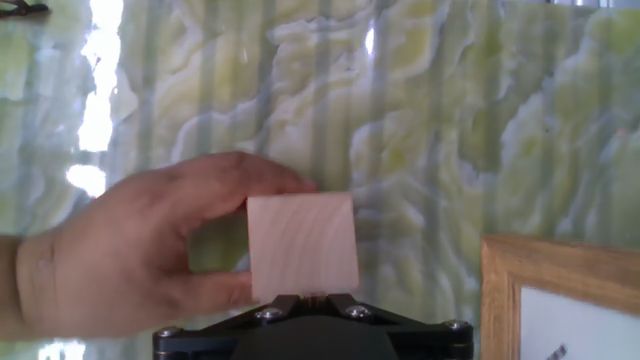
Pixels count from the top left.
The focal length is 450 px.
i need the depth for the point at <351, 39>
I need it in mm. 319 millimeters
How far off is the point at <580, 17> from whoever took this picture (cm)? 32.3 centimeters
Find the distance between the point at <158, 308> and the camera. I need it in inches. 8.8 inches
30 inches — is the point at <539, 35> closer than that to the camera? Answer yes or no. yes
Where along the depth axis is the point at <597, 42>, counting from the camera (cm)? 32.2 centimeters
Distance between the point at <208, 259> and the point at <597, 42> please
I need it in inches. 12.3 inches
